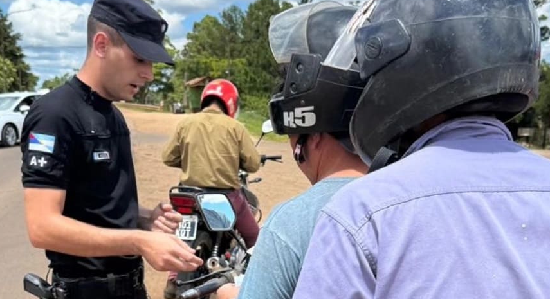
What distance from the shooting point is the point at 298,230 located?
121 cm

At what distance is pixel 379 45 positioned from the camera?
1.16 meters

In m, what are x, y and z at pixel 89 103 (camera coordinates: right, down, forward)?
(-0.77, -0.19, 2.16)

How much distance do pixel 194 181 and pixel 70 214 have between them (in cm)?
271

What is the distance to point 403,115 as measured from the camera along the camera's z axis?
1164mm

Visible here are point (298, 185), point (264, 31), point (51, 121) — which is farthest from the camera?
point (264, 31)

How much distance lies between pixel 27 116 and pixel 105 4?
0.55m

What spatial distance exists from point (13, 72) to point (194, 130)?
256 feet

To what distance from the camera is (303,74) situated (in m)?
1.49

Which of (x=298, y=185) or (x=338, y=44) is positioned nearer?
(x=338, y=44)

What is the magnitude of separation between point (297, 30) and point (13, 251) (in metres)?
5.53

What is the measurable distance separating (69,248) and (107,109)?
627 millimetres

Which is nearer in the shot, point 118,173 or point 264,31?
point 118,173

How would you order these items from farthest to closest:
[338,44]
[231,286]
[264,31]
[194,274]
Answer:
[264,31]
[194,274]
[231,286]
[338,44]

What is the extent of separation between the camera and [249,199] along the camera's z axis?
5200 millimetres

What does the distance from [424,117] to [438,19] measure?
21 cm

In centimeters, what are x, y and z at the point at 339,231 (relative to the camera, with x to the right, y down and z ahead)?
(11, 14, 92)

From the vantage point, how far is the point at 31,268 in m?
5.47

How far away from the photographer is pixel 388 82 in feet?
3.87

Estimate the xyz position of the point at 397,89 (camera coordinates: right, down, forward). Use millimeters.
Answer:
(265, -132, 1165)

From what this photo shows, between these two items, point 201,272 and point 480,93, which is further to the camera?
point 201,272

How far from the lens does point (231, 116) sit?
5063 millimetres

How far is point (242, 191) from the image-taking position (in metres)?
5.02
